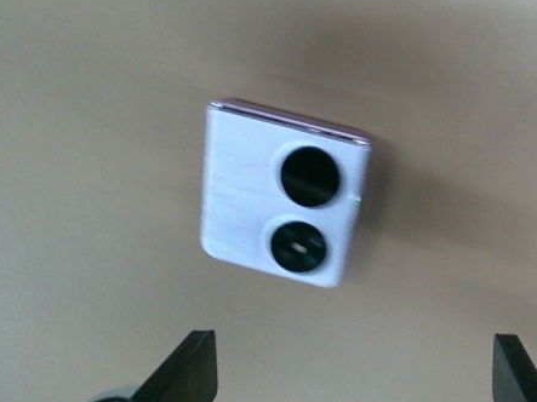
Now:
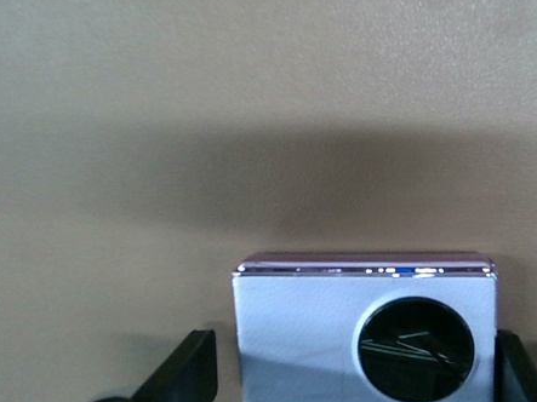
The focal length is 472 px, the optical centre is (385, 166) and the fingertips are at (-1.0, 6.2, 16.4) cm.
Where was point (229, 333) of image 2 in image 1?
[202, 144]
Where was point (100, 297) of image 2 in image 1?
[119, 101]
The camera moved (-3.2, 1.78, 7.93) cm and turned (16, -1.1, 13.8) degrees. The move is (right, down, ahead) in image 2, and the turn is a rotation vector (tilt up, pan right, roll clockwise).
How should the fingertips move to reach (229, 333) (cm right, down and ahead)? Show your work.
Match in image 1: (202, 144)
Lens distortion: small, but there's too little parallax to triangulate reliably
Depth ≈ 14.6 cm
Right of the camera = (x − centre x) × depth / focal length = (229 − 385) × 14.6 / 472 = -4.8 cm
Down from the camera = (y − centre y) × depth / focal length = (333 − 166) × 14.6 / 472 = 5.2 cm
Offset = (right, down, depth) − fingertips = (-4.8, 5.2, 14.6) − (-1.0, 6.2, 16.4) = (-3.8, -1.0, -1.8) cm
Would closing now pinch that exact spot? maybe
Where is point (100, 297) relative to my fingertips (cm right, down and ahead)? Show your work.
Match in image 1: (119, 101)
Lens distortion: small
With the camera's turn undone = (119, 101) rotated by (-16, 1.1, -13.8) degrees = (134, 298)
Disparity in x = 134 − 100 = 34 px
Pixels from centre = 134 − 385 = -251 px
Depth = (focal length × move right − pixels from centre × move ahead) / disparity = (472 × (-3.2) − (-251) × 7.93) / 34 = (-1510.4 − (-1990.43)) / 34 = 480.03 / 34 = 14.1 cm
Right of the camera = (x − centre x) × depth / focal length = (100 − 385) × 14.1 / 472 = -8.5 cm
Down from the camera = (y − centre y) × depth / focal length = (297 − 166) × 14.1 / 472 = 3.9 cm
Offset = (right, down, depth) − fingertips = (-8.5, 3.9, 14.1) − (-1.0, 6.2, 16.4) = (-7.5, -2.3, -2.3) cm
Would closing now pinch that exact spot? no
